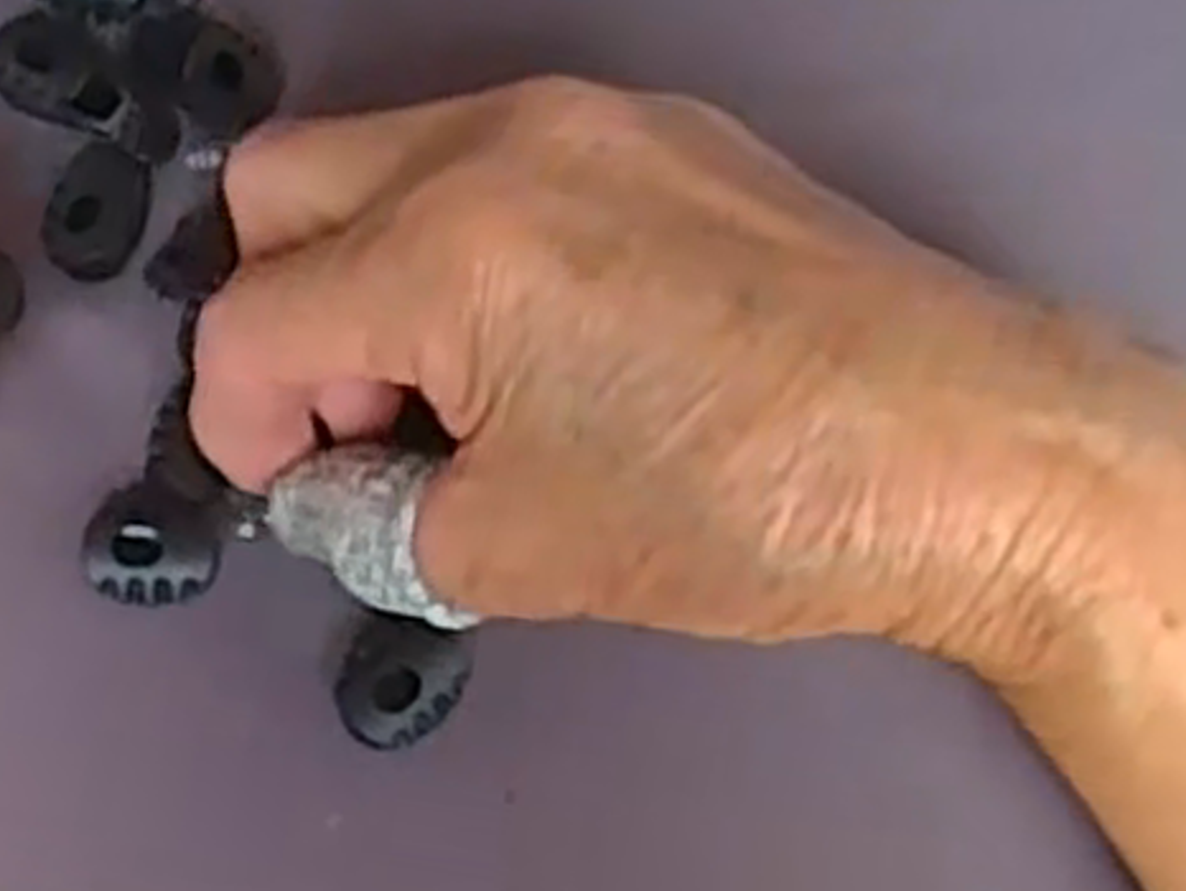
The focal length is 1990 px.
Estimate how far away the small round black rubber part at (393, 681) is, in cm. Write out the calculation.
Edge pixels: (415, 620), (380, 750)
True size ≈ 2.2 cm
Size in pixels = sqrt((415 - 380)^2 + (750 - 620)^2) = 135 px
Depth = focal length * true size / size in pixels = 1990 * 2.2 / 135 = 32.4 cm
